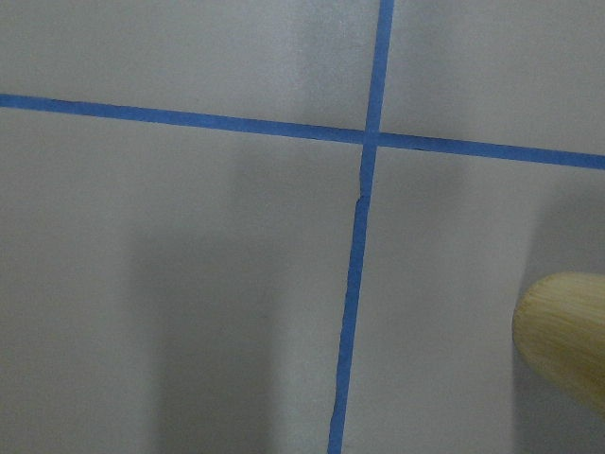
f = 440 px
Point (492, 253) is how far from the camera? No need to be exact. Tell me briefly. In camera coordinates, point (492, 253) has a depth of 32 cm.
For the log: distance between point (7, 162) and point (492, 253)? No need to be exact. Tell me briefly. In the real scene, point (7, 162) and point (492, 253) are separated by 37 cm, point to point.
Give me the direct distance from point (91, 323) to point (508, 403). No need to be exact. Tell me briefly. Between point (91, 323) and point (508, 403), the distance is 31 cm.
